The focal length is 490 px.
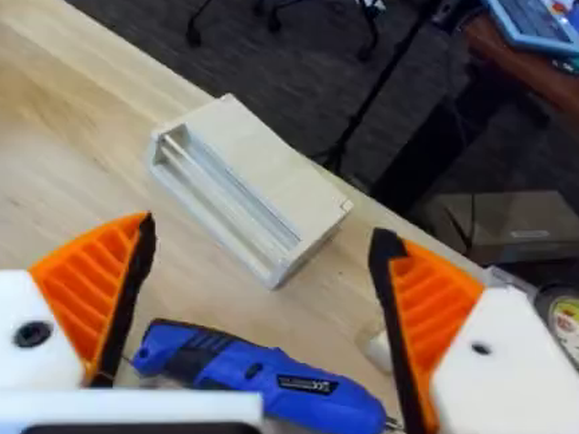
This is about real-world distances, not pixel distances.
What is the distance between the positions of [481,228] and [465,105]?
0.616 meters

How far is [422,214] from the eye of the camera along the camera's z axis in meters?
1.978

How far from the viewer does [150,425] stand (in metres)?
0.088

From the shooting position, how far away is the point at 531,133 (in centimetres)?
260.5

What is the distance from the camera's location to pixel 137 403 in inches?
3.60

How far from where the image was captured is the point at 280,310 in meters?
0.461

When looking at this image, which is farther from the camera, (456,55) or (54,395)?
(456,55)

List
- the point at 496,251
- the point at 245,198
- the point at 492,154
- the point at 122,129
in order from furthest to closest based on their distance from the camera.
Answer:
1. the point at 492,154
2. the point at 496,251
3. the point at 122,129
4. the point at 245,198

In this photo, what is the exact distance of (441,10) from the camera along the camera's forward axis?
9.604ft

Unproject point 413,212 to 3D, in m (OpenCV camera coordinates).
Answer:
(0.481, -0.019, 1.963)

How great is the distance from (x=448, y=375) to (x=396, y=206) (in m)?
1.648

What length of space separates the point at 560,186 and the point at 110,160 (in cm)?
242.4

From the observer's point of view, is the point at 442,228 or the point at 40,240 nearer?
the point at 40,240

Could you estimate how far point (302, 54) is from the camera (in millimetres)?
2310

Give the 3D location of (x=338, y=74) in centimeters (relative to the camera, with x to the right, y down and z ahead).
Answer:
(22.8, -67.4, 232.0)

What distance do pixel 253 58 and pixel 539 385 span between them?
2.186 metres

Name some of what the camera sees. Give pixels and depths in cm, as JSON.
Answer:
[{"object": "white box", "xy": [247, 200], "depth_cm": 47.5}, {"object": "blue screwdriver", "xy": [260, 374], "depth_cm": 37.6}]

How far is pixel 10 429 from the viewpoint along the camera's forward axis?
0.088m
